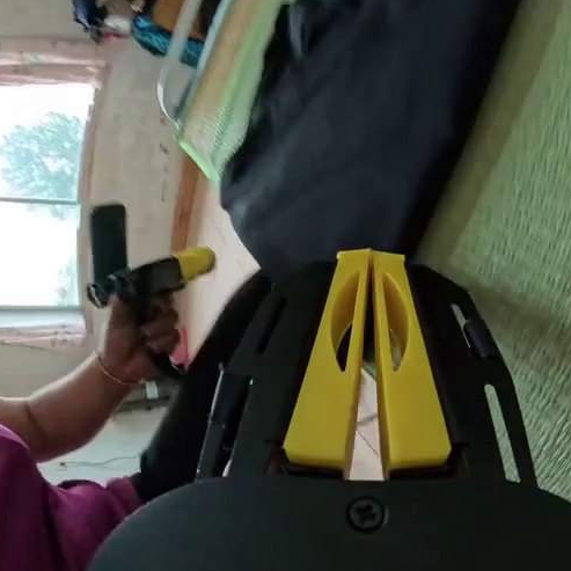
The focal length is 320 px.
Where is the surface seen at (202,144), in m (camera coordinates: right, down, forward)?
(-0.229, -0.354, 0.793)

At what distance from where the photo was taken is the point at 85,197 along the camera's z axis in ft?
10.963

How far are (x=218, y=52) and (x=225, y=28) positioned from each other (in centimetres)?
8.5

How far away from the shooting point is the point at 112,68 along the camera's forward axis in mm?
2664

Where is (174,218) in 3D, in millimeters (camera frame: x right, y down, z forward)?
(-1357, -772, 3818)

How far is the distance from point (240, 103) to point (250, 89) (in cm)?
4.6

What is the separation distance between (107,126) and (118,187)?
66.4cm

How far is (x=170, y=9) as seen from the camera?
1.982 m

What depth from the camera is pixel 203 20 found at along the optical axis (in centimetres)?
210.5

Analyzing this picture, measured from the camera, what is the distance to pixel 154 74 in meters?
2.865

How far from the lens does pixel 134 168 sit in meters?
3.333

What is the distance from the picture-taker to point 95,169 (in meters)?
3.195

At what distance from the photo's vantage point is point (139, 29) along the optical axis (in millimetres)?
2082

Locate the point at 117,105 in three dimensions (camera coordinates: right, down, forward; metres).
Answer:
(-1.845, -1.761, 2.907)

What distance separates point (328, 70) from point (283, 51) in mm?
161

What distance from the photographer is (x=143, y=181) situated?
135.24 inches
